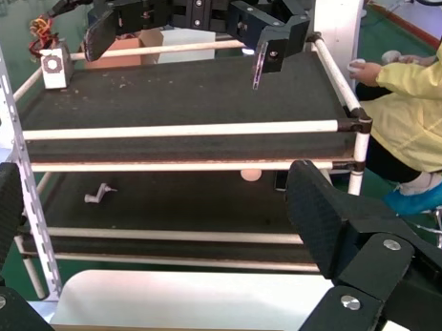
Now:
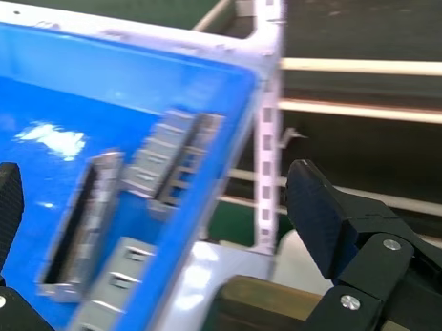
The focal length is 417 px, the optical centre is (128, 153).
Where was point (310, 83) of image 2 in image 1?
[97, 147]
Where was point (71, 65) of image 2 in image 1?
out of view
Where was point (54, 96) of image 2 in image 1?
out of view
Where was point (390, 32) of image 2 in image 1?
[157, 101]
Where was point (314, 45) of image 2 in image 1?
[101, 115]
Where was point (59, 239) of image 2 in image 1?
out of view
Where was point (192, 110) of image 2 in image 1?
out of view
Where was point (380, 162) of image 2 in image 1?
[171, 203]
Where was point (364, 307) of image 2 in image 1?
on the gripper
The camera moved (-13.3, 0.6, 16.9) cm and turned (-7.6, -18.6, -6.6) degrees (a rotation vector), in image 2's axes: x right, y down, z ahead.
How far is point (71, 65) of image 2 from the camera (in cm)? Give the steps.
Same point in image 1: out of view, so can't triangulate
Depth by eye: about 47.1 cm
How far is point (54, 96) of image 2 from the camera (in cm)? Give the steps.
Same point in image 1: out of view, so can't triangulate
Depth by eye: about 49.4 cm
